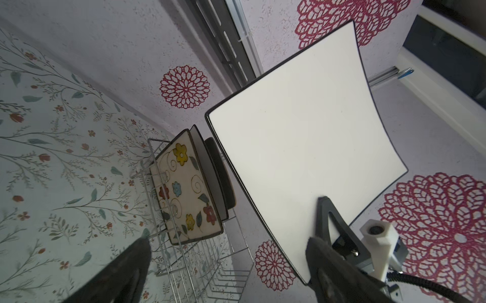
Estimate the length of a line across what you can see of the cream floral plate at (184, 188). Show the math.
Real span ≈ 21.5 cm
Opposite edges: (169, 144), (199, 240)
Span in pixels = √((199 − 169)² + (240 − 144)²) = 101 px
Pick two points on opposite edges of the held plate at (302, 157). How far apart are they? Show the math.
Real span ≈ 21.8 cm
Opposite edges: (274, 66), (361, 213)
Span in pixels = √((361 − 274)² + (213 − 66)²) = 171 px
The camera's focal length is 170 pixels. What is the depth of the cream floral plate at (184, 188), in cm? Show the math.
Depth = focal length × real span / span in pixels = 170 × 21.5 / 101 = 36.2 cm
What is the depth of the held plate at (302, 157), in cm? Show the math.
Depth = focal length × real span / span in pixels = 170 × 21.8 / 171 = 21.7 cm
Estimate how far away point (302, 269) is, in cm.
20.8
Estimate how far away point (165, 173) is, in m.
0.44
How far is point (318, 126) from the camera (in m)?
0.21
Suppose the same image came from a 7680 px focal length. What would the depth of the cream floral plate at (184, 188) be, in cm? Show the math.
Depth = focal length × real span / span in pixels = 7680 × 21.5 / 101 = 1634.9 cm
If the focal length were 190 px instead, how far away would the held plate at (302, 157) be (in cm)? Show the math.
Depth = focal length × real span / span in pixels = 190 × 21.8 / 171 = 24.2 cm
